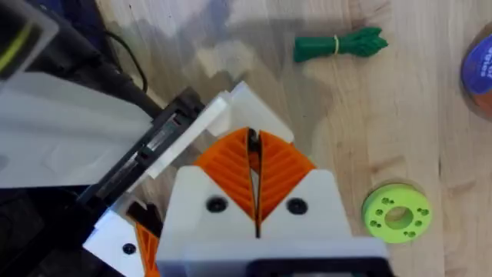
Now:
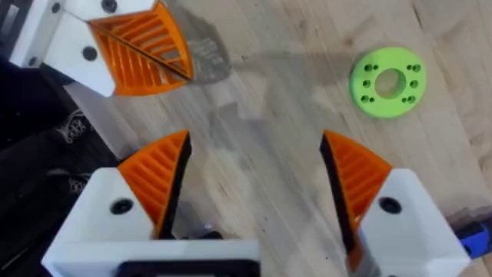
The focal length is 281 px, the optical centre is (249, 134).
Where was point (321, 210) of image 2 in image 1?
out of view
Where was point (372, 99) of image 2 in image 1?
[379, 225]
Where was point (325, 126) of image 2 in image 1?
hidden
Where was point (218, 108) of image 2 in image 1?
hidden
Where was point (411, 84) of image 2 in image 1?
[416, 223]
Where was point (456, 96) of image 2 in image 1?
[447, 236]
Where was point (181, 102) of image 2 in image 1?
hidden
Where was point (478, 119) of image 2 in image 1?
[458, 258]
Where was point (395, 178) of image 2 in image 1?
on the gripper
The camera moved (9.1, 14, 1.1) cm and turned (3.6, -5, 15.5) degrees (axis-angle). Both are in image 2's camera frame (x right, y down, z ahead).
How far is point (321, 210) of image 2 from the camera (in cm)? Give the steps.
Match in image 1: out of view, so can't triangulate
Estimated depth ≈ 43.1 cm
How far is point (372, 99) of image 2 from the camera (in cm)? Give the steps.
Match in image 1: (379, 225)
Lens distortion: small
Corrected for the turn = (379, 225) rotated by (-3.6, 5, -15.5) degrees = (437, 205)
Parallax in y = 205 - 99 = 106 px
Pixels from centre = 205 - 134 = 71 px
Depth = (focal length × move down - pixels from centre × move ahead) / parallax = (281 × 14 - 71 × 1.1) / 106 = (3934 - 78.1) / 106 = 3855.9 / 106 = 36.4 cm
